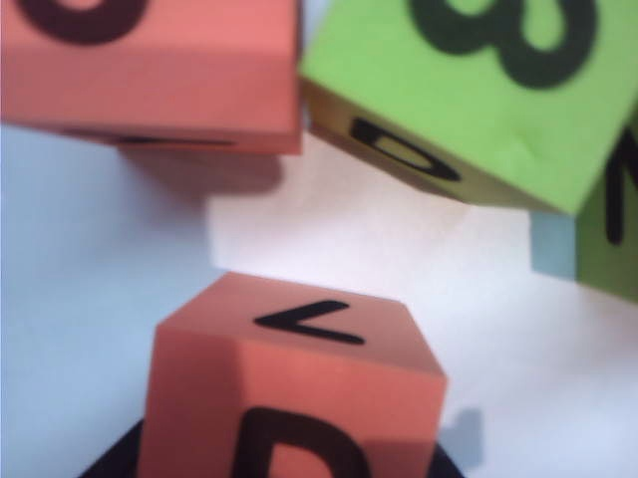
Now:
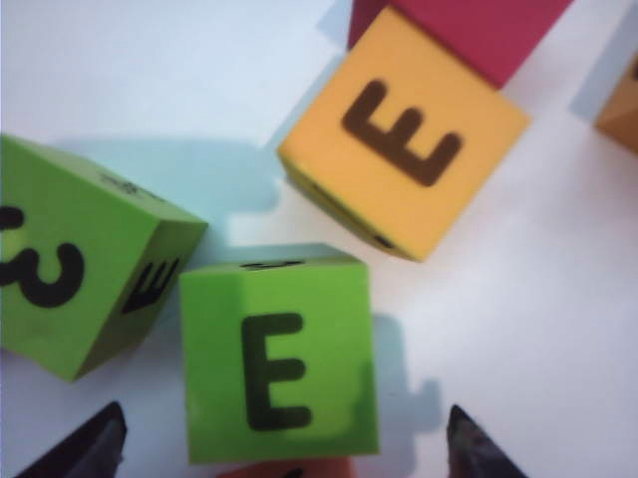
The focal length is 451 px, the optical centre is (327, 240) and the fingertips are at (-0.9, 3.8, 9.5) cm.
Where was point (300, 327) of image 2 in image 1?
out of view
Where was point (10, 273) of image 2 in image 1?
[482, 31]
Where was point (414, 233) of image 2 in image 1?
out of view
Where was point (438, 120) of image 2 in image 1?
out of view
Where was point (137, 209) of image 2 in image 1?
out of view
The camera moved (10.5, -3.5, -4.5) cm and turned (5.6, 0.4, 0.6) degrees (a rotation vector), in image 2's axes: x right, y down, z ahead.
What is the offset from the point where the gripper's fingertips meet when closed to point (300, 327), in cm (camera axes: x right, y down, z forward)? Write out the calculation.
Match in image 1: out of view, so can't triangulate
Depth: about 12.2 cm
Right of the camera = (x - centre x) * depth / focal length = (300 - 327) * 12.2 / 451 = -0.7 cm
Down from the camera = (y - centre y) * depth / focal length = (327 - 240) * 12.2 / 451 = 2.4 cm
From the fingertips = (right, down, depth) - fingertips = (-0.7, 2.4, 12.2) - (-0.9, 3.8, 9.5) = (0.2, -1.4, 2.7) cm
Would the fingertips close on that exact spot? no
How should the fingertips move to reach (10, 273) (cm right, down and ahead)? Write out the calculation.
Match in image 1: (482, 31)
Lens distortion: small
Without the rotation = (482, 31) rotated by (-5.6, -0.4, -0.6) degrees = (471, 81)
Parallax in x = 471 - 10 = 461 px
Pixels from centre = 471 - 327 = 144 px
Depth = (focal length * move right - pixels from centre * move ahead) / parallax = (451 * 10.5 - 144 * (-4.5)) / 461 = (4735.5 - (-648)) / 461 = 5383.5 / 461 = 11.7 cm
Right of the camera = (x - centre x) * depth / focal length = (10 - 327) * 11.7 / 451 = -8.2 cm
Down from the camera = (y - centre y) * depth / focal length = (273 - 240) * 11.7 / 451 = 0.9 cm
From the fingertips = (right, down, depth) - fingertips = (-8.2, 0.9, 11.7) - (-0.9, 3.8, 9.5) = (-7.3, -2.9, 2.2) cm
Would the fingertips close on that exact spot? no
